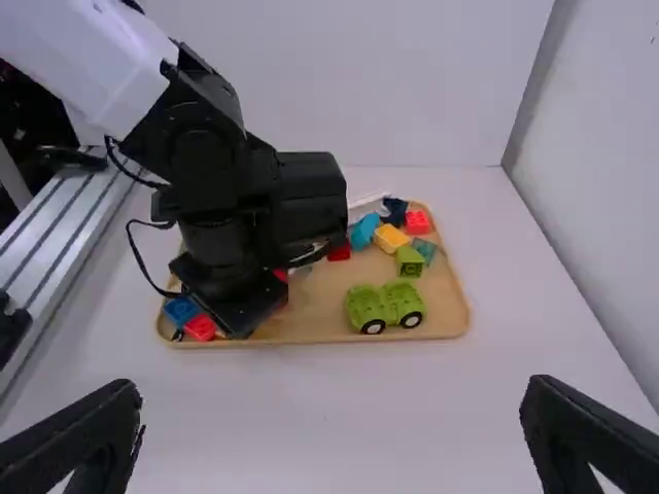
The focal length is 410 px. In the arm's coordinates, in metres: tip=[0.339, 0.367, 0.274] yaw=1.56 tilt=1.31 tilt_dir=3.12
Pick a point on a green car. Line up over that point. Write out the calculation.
Green car: pixel (385, 306)
Where the gripper would land: below the image
Error right in the image ~ 0.072 m
Error up in the image ~ 0.276 m
Image right, in the arm's axes = (cos(yaw), sin(yaw)) = (cos(1.56), sin(1.56)) = (0.011, 1.000)
Image up, in the arm's axes = (-sin(yaw), cos(yaw)) = (-1.000, 0.011)
Move = error right * image right + error up * image up = 0.072 * (0.011, 1.000) + 0.276 * (-1.000, 0.011) = (-0.275, 0.075) m
Goal = tip + move = (0.339, 0.367) + (-0.275, 0.075) = (0.064, 0.442) m
Distance to move = sqrt((-0.275)**2 + 0.075**2) = 0.285 m
Already lined up (within 0.02 m)? 0.285 >= 0.02, so no
